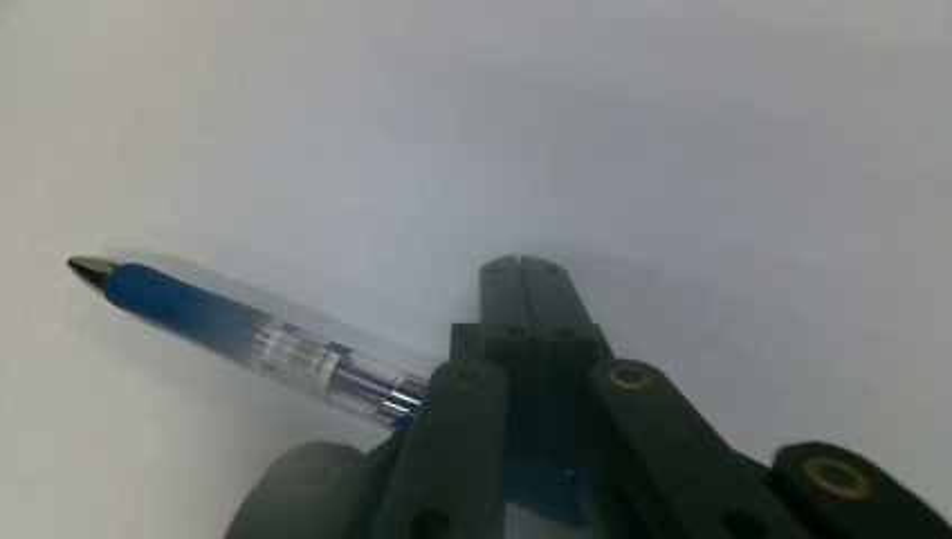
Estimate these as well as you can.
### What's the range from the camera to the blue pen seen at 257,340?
Measured from the camera, the blue pen seen at 257,340 is 0.106 m away.

